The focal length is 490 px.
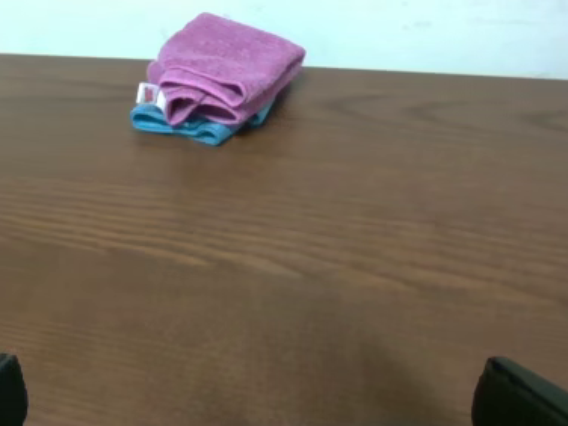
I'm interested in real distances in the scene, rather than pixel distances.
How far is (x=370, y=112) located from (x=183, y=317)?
12.22 inches

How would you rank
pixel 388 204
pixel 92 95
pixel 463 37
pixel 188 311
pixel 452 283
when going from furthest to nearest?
pixel 463 37 > pixel 92 95 > pixel 388 204 > pixel 452 283 > pixel 188 311

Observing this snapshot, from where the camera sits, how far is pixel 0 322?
295 mm

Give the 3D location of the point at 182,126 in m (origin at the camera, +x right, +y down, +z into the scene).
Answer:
(-0.098, -0.083, 0.462)

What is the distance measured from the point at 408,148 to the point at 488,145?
7.4 cm

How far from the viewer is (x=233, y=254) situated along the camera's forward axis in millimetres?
347

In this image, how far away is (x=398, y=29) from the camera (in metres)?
0.59

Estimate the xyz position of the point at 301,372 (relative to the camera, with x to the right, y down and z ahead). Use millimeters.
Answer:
(9, 88, 275)

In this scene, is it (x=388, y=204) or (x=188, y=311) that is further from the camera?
(x=388, y=204)

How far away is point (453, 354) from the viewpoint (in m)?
0.29

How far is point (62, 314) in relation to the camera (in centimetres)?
30.1

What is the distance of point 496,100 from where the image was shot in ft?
1.75

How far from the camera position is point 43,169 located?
0.43m

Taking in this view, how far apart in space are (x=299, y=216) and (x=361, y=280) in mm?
77

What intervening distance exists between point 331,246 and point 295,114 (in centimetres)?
20.3

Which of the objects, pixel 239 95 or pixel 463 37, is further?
pixel 463 37

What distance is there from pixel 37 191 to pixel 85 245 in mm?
93

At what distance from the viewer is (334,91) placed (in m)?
0.55

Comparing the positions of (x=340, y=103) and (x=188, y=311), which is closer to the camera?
(x=188, y=311)

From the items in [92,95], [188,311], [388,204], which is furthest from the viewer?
[92,95]

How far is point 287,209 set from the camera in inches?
15.28

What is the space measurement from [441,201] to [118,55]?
1.597 ft

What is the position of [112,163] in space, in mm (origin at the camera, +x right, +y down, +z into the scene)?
(-157, -45, 437)
